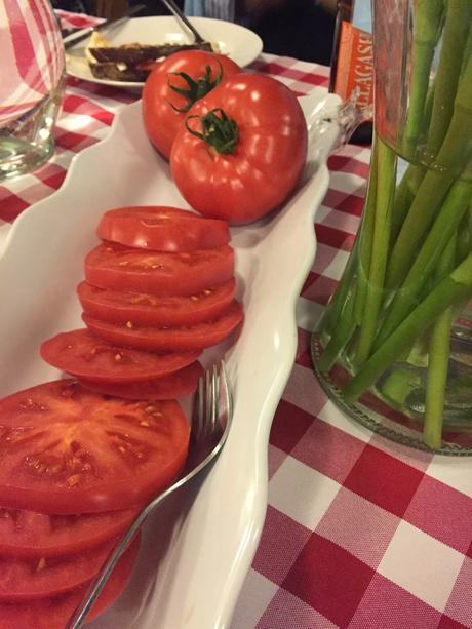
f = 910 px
(1) Does the whole red tomato at (240, 149) appear deeper in the image than the silver fork at (196, 463)?
Solution: yes
(2) Distance from the tomato slice at (109, 358) to the white plate at (169, 33) in metres?
Solution: 0.52 m
(3) If I drew a straight line from the whole red tomato at (240, 149) to the silver fork at (196, 463), how long would it be in metres?
Solution: 0.24 m
(4) How far from the camera would you say the tomato slice at (109, 358) is in metres?
Solution: 0.48 m
(5) Could you estimate how far pixel (4, 173) is from the camera in metres?
Solution: 0.68 m
